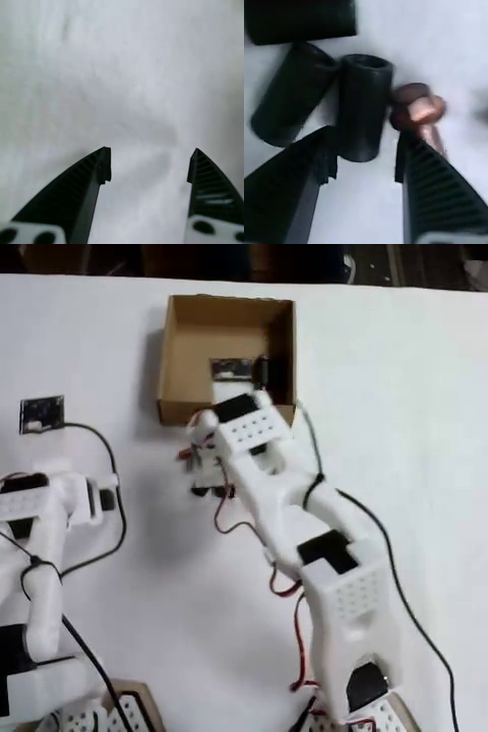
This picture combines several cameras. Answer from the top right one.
Input: To pick up the black sleeve near [363, 99], how wide is it across?
Output: 1.9 cm
Input: Give me a length estimate for the black sleeve near [363, 99].
A: 0.9 cm B: 1.5 cm C: 4.1 cm D: 2.5 cm
Output: C
